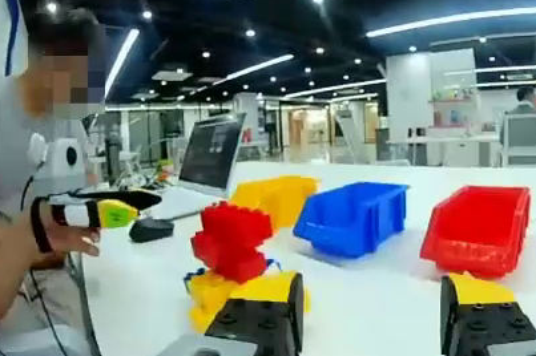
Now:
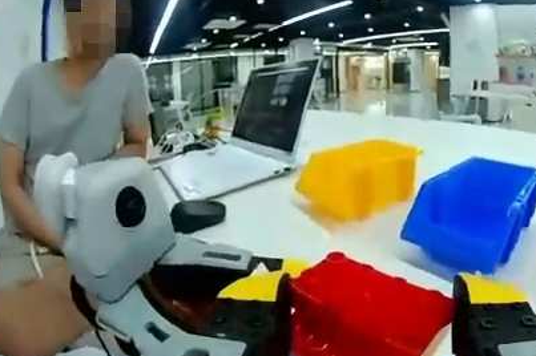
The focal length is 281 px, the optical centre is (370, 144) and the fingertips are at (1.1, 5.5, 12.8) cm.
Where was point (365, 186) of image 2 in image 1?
[273, 205]
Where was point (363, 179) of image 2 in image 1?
[272, 200]
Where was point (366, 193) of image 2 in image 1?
[275, 210]
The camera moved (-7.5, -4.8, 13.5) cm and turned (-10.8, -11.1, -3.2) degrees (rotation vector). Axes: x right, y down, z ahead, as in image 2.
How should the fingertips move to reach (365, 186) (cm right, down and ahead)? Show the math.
Match in image 1: (273, 205)
Lens distortion: too large to triangulate
Depth by eye ≈ 38.9 cm
Right of the camera ≈ -0.8 cm
Down from the camera ≈ 6.0 cm
Offset = (right, down, depth) - fingertips = (-0.8, 6.0, 38.9) - (1.1, 5.5, 12.8) = (-1.9, 0.5, 26.1) cm
Between the fingers? no
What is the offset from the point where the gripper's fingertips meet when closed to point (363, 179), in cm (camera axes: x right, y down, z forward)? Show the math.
Match in image 1: (272, 200)
Lens distortion: too large to triangulate
Depth by eye ≈ 38.5 cm
Right of the camera ≈ -1.0 cm
Down from the camera ≈ 5.0 cm
Offset = (right, down, depth) - fingertips = (-1.0, 5.0, 38.5) - (1.1, 5.5, 12.8) = (-2.1, -0.5, 25.7) cm
Between the fingers? no
